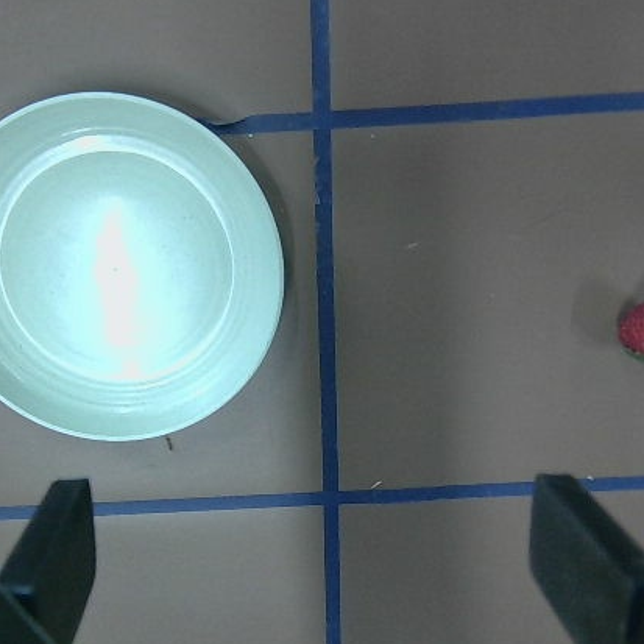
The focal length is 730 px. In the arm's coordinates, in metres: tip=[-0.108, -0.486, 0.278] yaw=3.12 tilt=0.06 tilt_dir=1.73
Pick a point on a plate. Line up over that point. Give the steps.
Plate: pixel (109, 268)
Spot straight below the gripper: (284, 263)
Gap right in the picture ≈ -0.101 m
Gap up in the picture ≈ -0.004 m
Picture right, in the arm's axes = (cos(yaw), sin(yaw)) = (cos(3.12), sin(3.12)) = (-1.000, 0.022)
Picture up, in the arm's axes = (-sin(yaw), cos(yaw)) = (-0.022, -1.000)
Move = gap right × picture right + gap up × picture up = -0.101 × (-1.000, 0.022) + (-0.004) × (-0.022, -1.000) = (0.101, 0.002) m
Target = tip + move = (-0.108, -0.486) + (0.101, 0.002) = (-0.007, -0.484) m
Distance to move = √(0.101² + 0.002²) = 0.101 m
Already lined up (within 0.02 m)? 0.101 ≥ 0.02, so no
